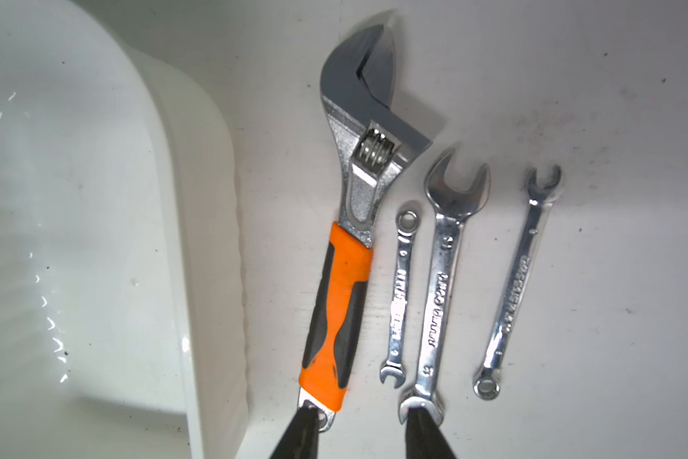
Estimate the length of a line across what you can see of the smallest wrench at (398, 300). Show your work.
Actual span ≈ 9.1 cm
Opposite edges: (392, 376), (407, 207)
Span in the image = √((407 − 392)² + (376 − 207)²) = 170 px
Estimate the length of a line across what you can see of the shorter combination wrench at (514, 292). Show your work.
Actual span ≈ 11.1 cm
Opposite edges: (486, 399), (543, 186)
Span in the image = √((543 − 486)² + (399 − 186)²) = 220 px
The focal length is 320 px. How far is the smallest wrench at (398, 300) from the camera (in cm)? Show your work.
Depth = focal length × actual span ÷ span in the image = 320 × 9.1 ÷ 170 = 17.1 cm
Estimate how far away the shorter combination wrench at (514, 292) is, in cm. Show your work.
Depth = focal length × actual span ÷ span in the image = 320 × 11.1 ÷ 220 = 16.1 cm
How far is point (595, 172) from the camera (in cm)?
14.3
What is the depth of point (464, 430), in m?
0.19
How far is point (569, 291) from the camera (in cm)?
15.8
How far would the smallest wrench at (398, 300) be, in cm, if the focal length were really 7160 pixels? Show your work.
Depth = focal length × actual span ÷ span in the image = 7160 × 9.1 ÷ 170 = 383.3 cm
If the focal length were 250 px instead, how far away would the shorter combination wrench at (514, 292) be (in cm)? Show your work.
Depth = focal length × actual span ÷ span in the image = 250 × 11.1 ÷ 220 = 12.6 cm
